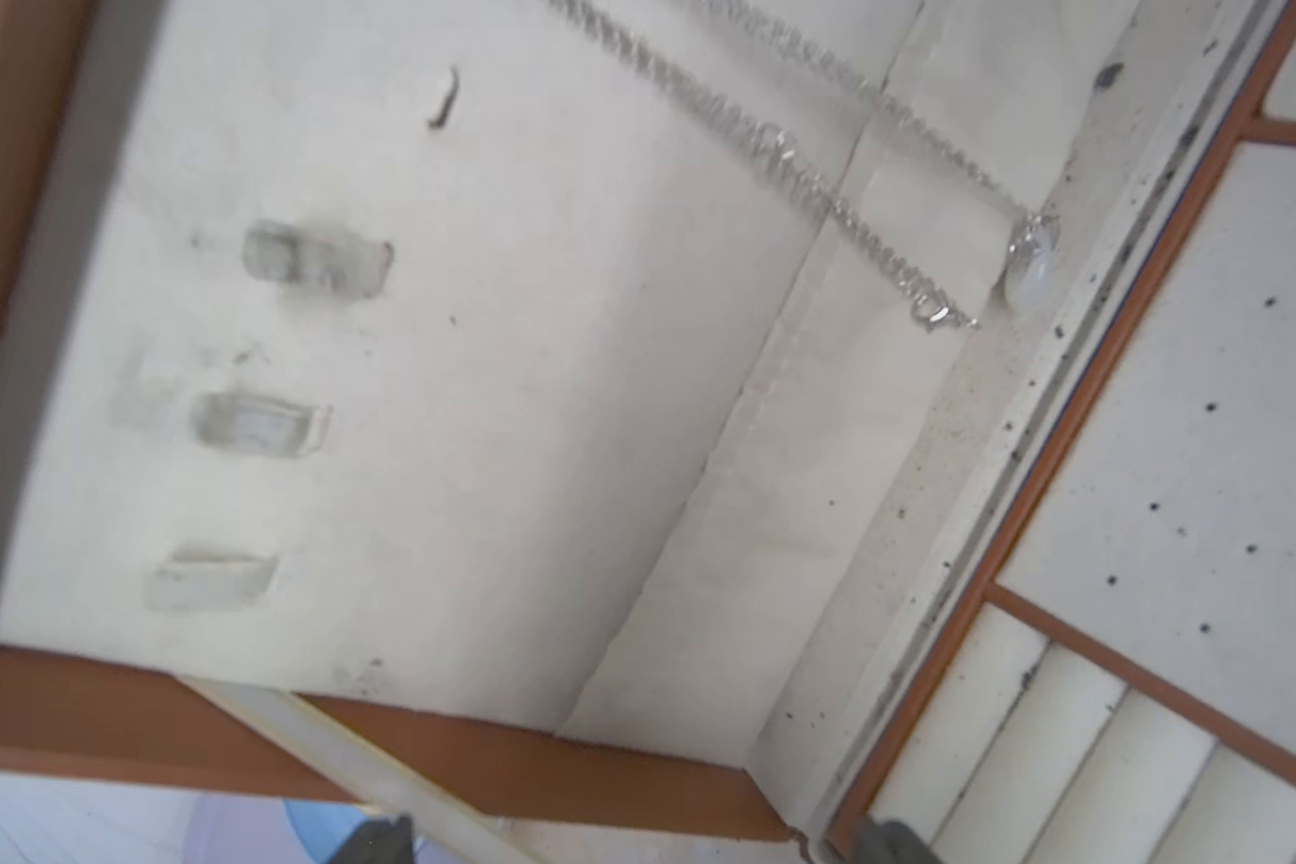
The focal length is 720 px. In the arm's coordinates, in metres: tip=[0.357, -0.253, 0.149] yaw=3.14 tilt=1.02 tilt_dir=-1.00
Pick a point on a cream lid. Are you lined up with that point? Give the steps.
Cream lid: pixel (535, 378)
Where the gripper would land if it went straight down: (844, 778)
Offset right in the image ≈ -0.015 m
Offset up in the image ≈ 0.065 m
Image right, in the arm's axes = (cos(yaw), sin(yaw)) = (cos(3.14), sin(3.14)) = (-1.000, 0.002)
Image up, in the arm's axes = (-sin(yaw), cos(yaw)) = (-0.002, -1.000)
Move = offset right × image right + offset up × image up = -0.015 × (-1.000, 0.002) + 0.065 × (-0.002, -1.000) = (0.015, -0.065) m
Target = tip + move = (0.357, -0.253) + (0.015, -0.065) = (0.372, -0.318) m
Distance to move = √(0.015² + (-0.065)²) = 0.067 m
Lined up (within 0.02 m)? 0.067 ≥ 0.02, so no
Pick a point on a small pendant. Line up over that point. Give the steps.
Small pendant: pixel (1030, 253)
Where the gripper would land if it went straight down: (844, 778)
Offset right in the image ≈ 0.051 m
Offset up in the image ≈ 0.094 m
Image right, in the arm's axes = (cos(yaw), sin(yaw)) = (cos(3.14), sin(3.14)) = (-1.000, 0.002)
Image up, in the arm's axes = (-sin(yaw), cos(yaw)) = (-0.002, -1.000)
Move = offset right × image right + offset up × image up = 0.051 × (-1.000, 0.002) + 0.094 × (-0.002, -1.000) = (-0.051, -0.094) m
Target = tip + move = (0.357, -0.253) + (-0.051, -0.094) = (0.306, -0.347) m
Distance to move = √((-0.051)² + (-0.094)²) = 0.107 m
Lined up before moving (within 0.02 m)? 0.107 ≥ 0.02, so no
